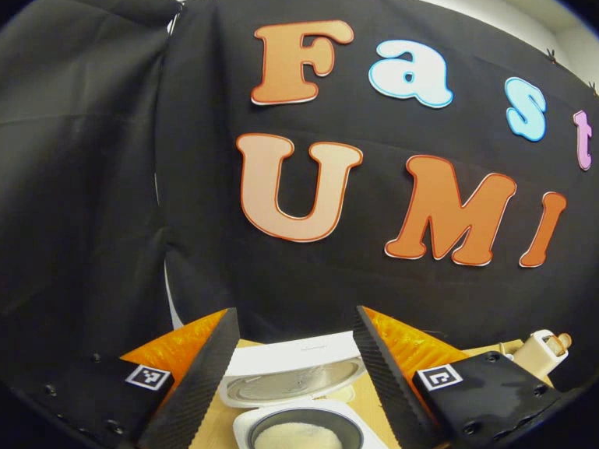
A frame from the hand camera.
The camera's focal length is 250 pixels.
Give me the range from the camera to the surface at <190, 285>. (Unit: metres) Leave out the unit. 0.832
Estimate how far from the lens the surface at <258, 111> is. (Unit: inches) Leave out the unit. 23.5
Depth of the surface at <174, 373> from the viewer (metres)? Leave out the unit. 0.075
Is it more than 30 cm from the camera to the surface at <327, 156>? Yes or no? yes
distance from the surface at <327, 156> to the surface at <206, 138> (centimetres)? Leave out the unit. 36.4
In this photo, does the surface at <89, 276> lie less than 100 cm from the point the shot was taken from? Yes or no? yes
